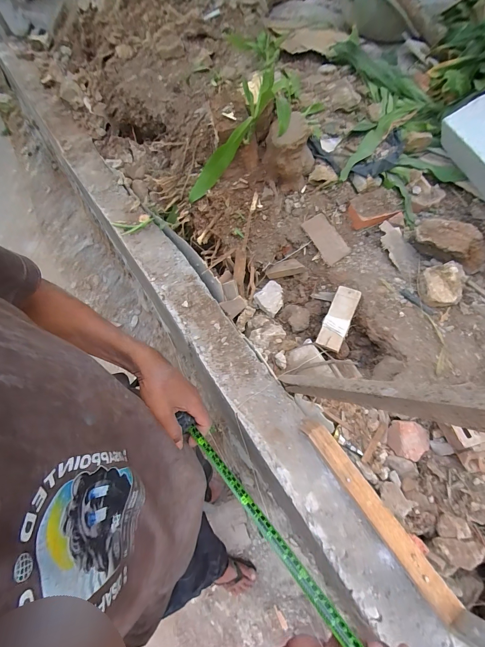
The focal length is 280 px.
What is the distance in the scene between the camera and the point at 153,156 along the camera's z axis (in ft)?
3.466

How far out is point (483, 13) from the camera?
923 mm

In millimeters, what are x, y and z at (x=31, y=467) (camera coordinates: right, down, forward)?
(-135, 92, 182)

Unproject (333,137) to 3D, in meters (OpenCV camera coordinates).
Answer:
(0.280, -0.575, 0.879)

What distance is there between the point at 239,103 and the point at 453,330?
0.763 meters

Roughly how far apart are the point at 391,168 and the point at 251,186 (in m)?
0.393

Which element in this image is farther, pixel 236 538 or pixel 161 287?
pixel 236 538

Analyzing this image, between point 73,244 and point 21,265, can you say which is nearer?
point 21,265

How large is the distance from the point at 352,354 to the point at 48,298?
0.690 metres

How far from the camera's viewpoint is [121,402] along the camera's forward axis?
28.9 centimetres

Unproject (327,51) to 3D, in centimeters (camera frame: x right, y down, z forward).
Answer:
(30.4, -97.5, 102.2)

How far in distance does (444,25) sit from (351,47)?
0.404m

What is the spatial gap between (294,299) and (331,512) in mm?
515

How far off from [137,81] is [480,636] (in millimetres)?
1595

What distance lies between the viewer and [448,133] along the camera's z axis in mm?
788

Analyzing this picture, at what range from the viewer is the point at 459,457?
572 mm

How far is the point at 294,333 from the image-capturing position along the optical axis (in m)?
0.797

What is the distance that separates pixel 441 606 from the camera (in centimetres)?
45.8

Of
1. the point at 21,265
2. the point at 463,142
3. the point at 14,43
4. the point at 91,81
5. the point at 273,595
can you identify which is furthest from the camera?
the point at 14,43

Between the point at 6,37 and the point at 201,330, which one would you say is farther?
the point at 6,37

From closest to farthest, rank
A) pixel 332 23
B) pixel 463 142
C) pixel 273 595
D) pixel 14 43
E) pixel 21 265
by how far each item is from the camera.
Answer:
pixel 21 265 < pixel 463 142 < pixel 273 595 < pixel 332 23 < pixel 14 43

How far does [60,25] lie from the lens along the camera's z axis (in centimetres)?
147.9

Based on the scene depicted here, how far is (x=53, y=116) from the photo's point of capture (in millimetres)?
1288
